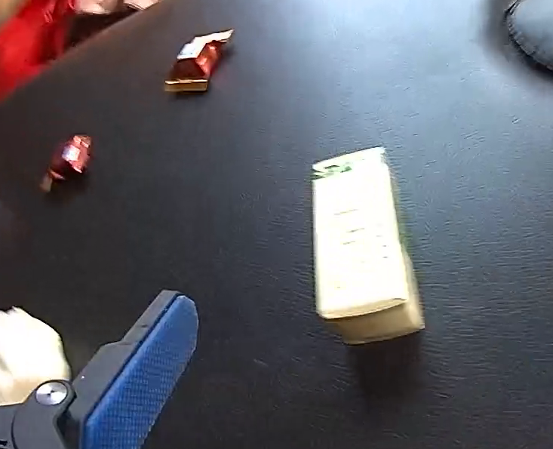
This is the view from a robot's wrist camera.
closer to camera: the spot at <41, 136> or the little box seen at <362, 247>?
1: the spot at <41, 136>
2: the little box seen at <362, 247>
2
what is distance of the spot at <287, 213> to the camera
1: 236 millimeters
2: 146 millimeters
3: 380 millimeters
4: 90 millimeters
1
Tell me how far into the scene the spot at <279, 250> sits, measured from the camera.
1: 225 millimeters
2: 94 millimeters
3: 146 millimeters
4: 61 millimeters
1
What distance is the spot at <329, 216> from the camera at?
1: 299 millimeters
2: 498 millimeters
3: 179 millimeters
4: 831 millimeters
3
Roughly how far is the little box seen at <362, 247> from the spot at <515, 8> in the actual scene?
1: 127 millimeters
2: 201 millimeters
2
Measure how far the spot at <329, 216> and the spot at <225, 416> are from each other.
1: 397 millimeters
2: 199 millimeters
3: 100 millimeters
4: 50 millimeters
3
